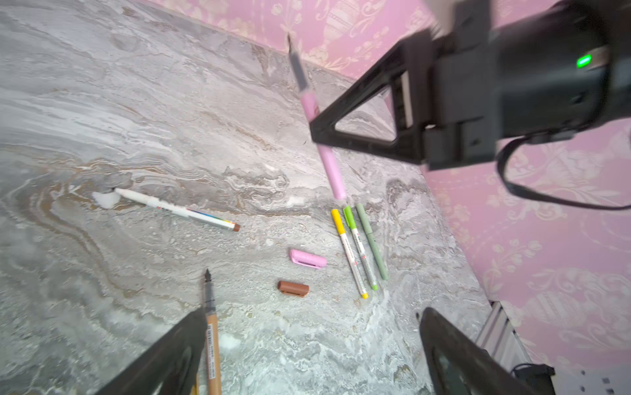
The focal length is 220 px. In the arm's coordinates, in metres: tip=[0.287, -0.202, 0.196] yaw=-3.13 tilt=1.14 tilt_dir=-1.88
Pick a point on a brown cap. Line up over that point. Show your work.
Brown cap: at (290, 288)
Spot straight below the gripper: (206, 337)
Gap right in the picture ≈ 0.087 m
Gap up in the picture ≈ 0.051 m
Picture right, in the arm's axes = (cos(yaw), sin(yaw)) = (cos(-3.13), sin(-3.13)) = (-1.000, -0.012)
Picture up, in the arm's axes = (-sin(yaw), cos(yaw)) = (0.012, -1.000)
Move = gap right * picture right + gap up * picture up = 0.087 * (-1.000, -0.012) + 0.051 * (0.012, -1.000) = (-0.086, -0.052) m
Target = tip + move = (0.287, -0.202) + (-0.086, -0.052) = (0.201, -0.254) m
Length of the move = sqrt((-0.086)^2 + (-0.052)^2) = 0.100 m
Lined up already (within 0.02 m)? 0.100 >= 0.02, so no
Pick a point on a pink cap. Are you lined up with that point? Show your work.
Pink cap: at (303, 258)
Spot straight below the gripper: (206, 337)
Gap right in the picture ≈ 0.105 m
Gap up in the picture ≈ 0.090 m
Picture right, in the arm's axes = (cos(yaw), sin(yaw)) = (cos(-3.13), sin(-3.13)) = (-1.000, -0.012)
Picture up, in the arm's axes = (-sin(yaw), cos(yaw)) = (0.012, -1.000)
Move = gap right * picture right + gap up * picture up = 0.105 * (-1.000, -0.012) + 0.090 * (0.012, -1.000) = (-0.104, -0.091) m
Target = tip + move = (0.287, -0.202) + (-0.104, -0.091) = (0.183, -0.293) m
Length of the move = sqrt((-0.104)^2 + (-0.091)^2) = 0.138 m
Lined up (within 0.02 m)? 0.138 >= 0.02, so no
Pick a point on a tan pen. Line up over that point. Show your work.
Tan pen: at (213, 371)
Spot straight below the gripper: (206, 337)
Gap right in the picture ≈ 0.010 m
Gap up in the picture ≈ -0.025 m
Picture right, in the arm's axes = (cos(yaw), sin(yaw)) = (cos(-3.13), sin(-3.13)) = (-1.000, -0.012)
Picture up, in the arm's axes = (-sin(yaw), cos(yaw)) = (0.012, -1.000)
Move = gap right * picture right + gap up * picture up = 0.010 * (-1.000, -0.012) + (-0.025) * (0.012, -1.000) = (-0.010, 0.025) m
Target = tip + move = (0.287, -0.202) + (-0.010, 0.025) = (0.277, -0.177) m
Length of the move = sqrt((-0.010)^2 + 0.025^2) = 0.027 m
Lined up already (within 0.02 m)? 0.027 >= 0.02, so no
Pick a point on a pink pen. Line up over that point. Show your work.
Pink pen: at (307, 96)
Spot straight below the gripper: (206, 337)
Gap right in the picture ≈ -0.002 m
Gap up in the picture ≈ 0.144 m
Picture right, in the arm's axes = (cos(yaw), sin(yaw)) = (cos(-3.13), sin(-3.13)) = (-1.000, -0.012)
Picture up, in the arm's axes = (-sin(yaw), cos(yaw)) = (0.012, -1.000)
Move = gap right * picture right + gap up * picture up = -0.002 * (-1.000, -0.012) + 0.144 * (0.012, -1.000) = (0.004, -0.144) m
Target = tip + move = (0.287, -0.202) + (0.004, -0.144) = (0.291, -0.346) m
Length of the move = sqrt(0.004^2 + (-0.144)^2) = 0.144 m
Lined up already (within 0.02 m)? 0.144 >= 0.02, so no
